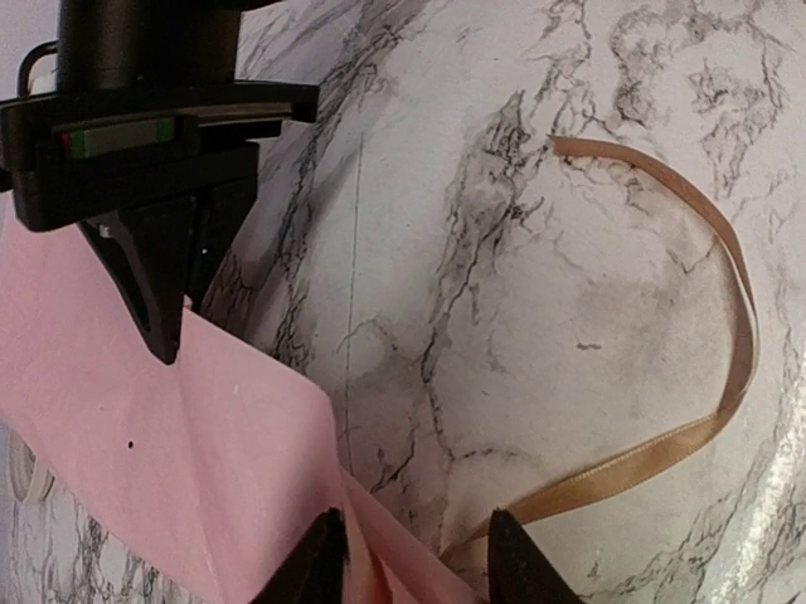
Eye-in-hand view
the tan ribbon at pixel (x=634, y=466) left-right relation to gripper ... right
